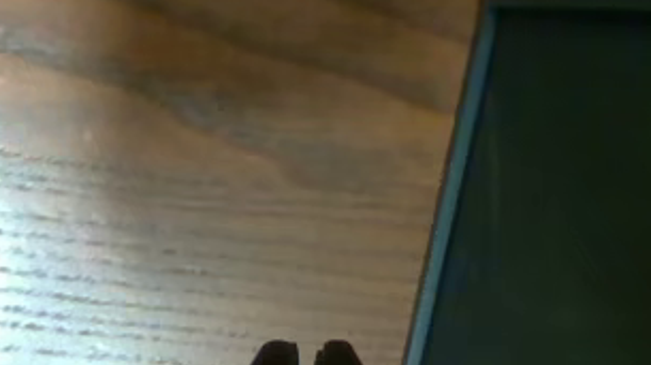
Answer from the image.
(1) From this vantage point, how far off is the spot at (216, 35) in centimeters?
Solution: 12.7 cm.
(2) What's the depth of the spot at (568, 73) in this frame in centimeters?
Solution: 11.4 cm.
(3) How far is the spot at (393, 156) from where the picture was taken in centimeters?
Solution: 14.4 cm.
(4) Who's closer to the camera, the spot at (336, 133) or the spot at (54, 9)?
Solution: The spot at (54, 9).
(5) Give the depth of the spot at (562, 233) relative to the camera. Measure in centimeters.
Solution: 11.4 cm.
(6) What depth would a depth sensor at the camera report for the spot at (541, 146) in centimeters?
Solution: 12.0 cm.
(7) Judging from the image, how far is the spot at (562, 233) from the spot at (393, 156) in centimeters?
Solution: 4.1 cm.
